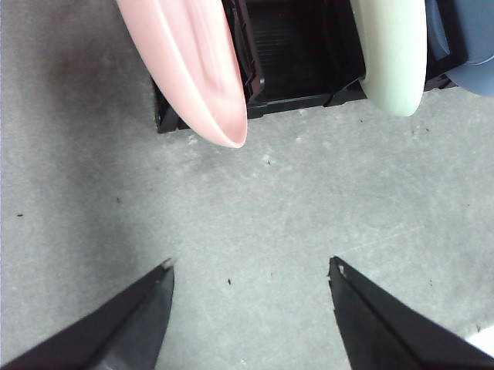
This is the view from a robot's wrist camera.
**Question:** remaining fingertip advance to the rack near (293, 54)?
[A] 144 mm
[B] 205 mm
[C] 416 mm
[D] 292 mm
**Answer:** [D] 292 mm

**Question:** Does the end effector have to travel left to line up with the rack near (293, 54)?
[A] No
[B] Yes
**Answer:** [A] No

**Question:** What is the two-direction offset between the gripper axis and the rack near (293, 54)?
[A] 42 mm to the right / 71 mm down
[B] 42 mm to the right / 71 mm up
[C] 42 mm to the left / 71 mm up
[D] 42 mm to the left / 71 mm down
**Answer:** [B] 42 mm to the right / 71 mm up

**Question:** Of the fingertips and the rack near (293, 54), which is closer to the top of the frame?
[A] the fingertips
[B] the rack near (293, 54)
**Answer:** [B] the rack near (293, 54)

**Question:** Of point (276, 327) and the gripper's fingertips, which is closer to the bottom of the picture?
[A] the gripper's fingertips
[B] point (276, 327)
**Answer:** [B] point (276, 327)

